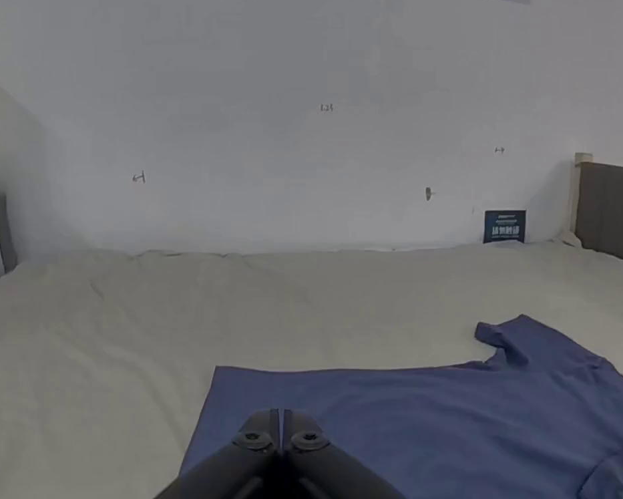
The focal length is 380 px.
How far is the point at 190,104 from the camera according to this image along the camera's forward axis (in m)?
1.13

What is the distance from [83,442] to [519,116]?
147.5 cm

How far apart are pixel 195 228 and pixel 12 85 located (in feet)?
3.10

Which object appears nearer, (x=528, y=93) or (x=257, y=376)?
(x=257, y=376)

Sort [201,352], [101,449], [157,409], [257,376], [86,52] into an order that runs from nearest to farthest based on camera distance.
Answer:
1. [101,449]
2. [157,409]
3. [257,376]
4. [201,352]
5. [86,52]

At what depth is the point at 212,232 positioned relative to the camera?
1241 mm

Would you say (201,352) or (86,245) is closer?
(201,352)

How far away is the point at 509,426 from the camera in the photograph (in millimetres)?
411

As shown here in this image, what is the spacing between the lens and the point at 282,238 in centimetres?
125.6

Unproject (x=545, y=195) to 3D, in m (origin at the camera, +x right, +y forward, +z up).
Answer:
(0.879, 1.249, 0.198)

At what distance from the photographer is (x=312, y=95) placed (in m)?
1.14

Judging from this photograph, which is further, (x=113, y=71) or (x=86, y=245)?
(x=86, y=245)

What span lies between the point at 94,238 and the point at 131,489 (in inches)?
44.34

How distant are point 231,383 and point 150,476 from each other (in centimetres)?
19.0

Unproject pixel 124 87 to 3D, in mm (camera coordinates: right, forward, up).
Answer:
(-620, 1096, 547)

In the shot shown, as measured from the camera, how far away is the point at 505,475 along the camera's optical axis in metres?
0.34

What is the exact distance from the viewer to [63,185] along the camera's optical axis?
46.25 inches

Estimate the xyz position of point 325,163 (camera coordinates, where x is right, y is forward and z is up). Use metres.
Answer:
(0.046, 1.196, 0.275)

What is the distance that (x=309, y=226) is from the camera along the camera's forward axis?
124.8 centimetres

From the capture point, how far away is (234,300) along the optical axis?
81.9cm

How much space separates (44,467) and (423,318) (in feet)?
2.20

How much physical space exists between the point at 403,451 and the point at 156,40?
129.2cm

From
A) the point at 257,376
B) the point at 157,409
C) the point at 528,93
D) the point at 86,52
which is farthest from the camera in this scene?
the point at 528,93
